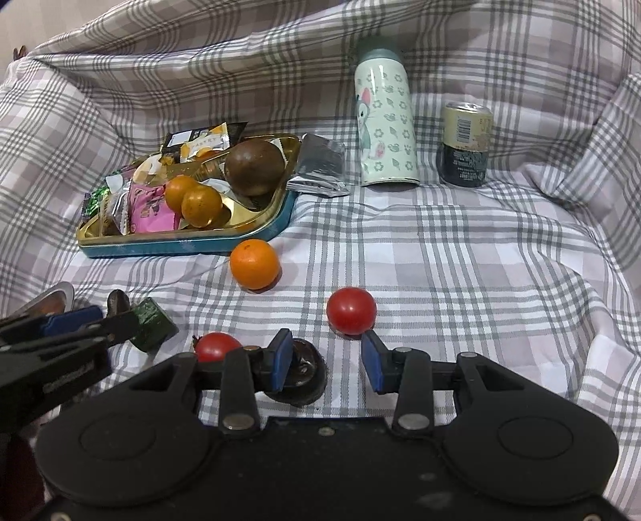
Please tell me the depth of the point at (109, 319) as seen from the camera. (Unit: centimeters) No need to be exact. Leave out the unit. 14
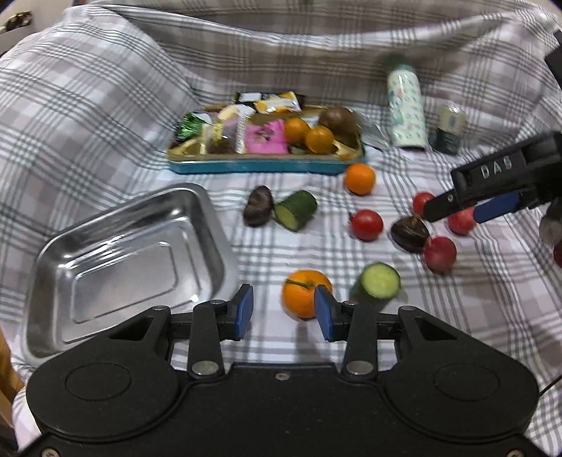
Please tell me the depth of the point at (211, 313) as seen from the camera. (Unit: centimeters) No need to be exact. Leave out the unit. 9
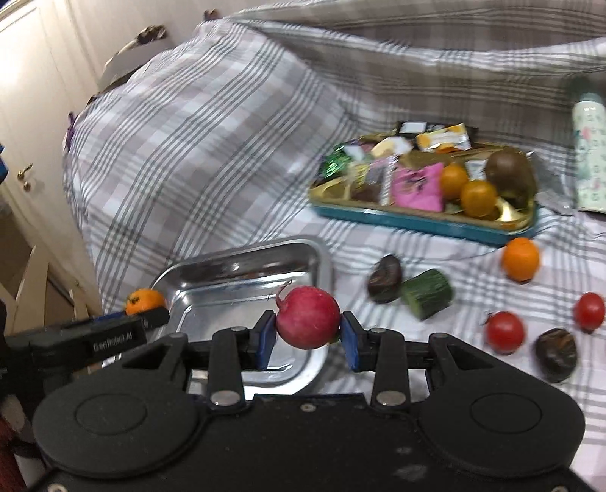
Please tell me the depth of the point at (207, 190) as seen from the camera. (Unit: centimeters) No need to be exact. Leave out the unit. 37
